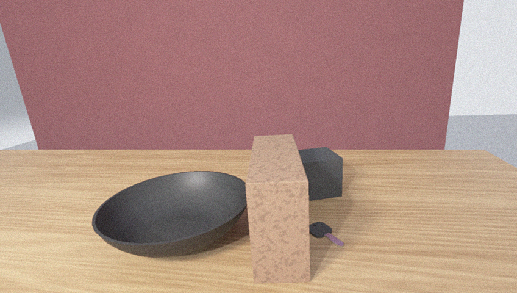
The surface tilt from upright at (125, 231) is 52°.
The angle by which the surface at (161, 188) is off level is 56°.
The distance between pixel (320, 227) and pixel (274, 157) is 107 millimeters.
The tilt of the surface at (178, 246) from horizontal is 62°.
